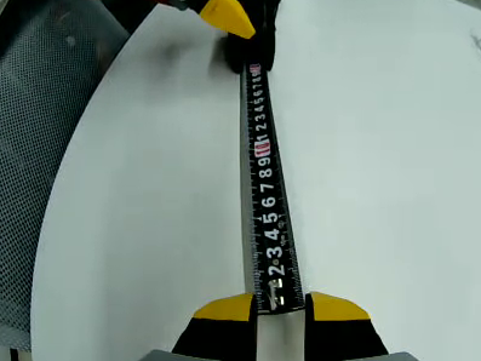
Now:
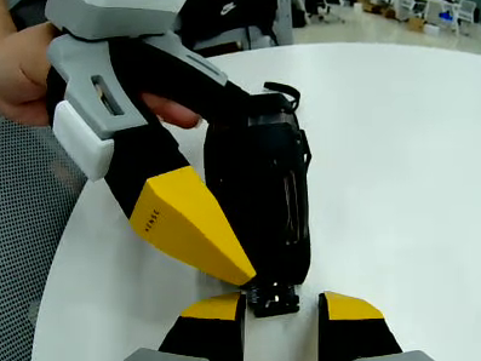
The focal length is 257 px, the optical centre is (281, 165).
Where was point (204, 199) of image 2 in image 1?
[223, 2]
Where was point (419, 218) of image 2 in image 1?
[346, 57]
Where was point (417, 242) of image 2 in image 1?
[342, 65]
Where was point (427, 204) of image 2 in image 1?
[354, 52]
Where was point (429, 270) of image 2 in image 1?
[347, 78]
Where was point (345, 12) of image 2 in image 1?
out of view
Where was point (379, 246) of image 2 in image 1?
[316, 63]
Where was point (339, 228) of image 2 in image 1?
[293, 54]
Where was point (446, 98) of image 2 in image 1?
[396, 13]
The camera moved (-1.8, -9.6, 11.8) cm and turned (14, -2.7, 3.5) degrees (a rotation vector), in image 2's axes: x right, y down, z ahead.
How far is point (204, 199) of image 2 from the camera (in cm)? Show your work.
Match in image 1: (223, 2)
Lens distortion: too large to triangulate
Estimated depth ≈ 8.7 cm
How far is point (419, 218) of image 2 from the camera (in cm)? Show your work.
Match in image 1: (346, 57)
Lens distortion: too large to triangulate
Estimated depth ≈ 15.8 cm
